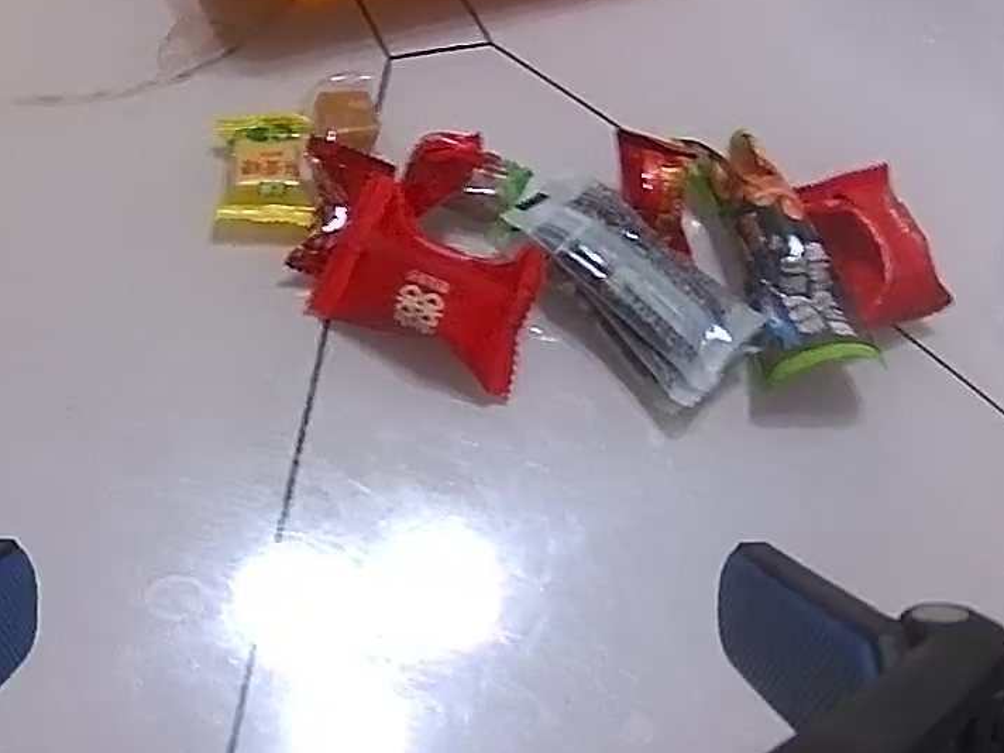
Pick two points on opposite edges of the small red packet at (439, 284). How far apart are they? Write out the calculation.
Physical size ≈ 6.3 cm
Edges: (339, 239), (524, 323)
Size in the image = √((524 - 339)² + (323 - 239)²) = 203 px
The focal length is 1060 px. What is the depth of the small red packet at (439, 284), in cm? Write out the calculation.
Depth = focal length · physical size / size in the image = 1060 · 6.3 / 203 = 32.9 cm
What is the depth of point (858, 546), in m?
0.32
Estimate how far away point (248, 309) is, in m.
0.34
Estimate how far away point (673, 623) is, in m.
0.30
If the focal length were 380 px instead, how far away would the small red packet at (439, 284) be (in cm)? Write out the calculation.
Depth = focal length · physical size / size in the image = 380 · 6.3 / 203 = 11.8 cm
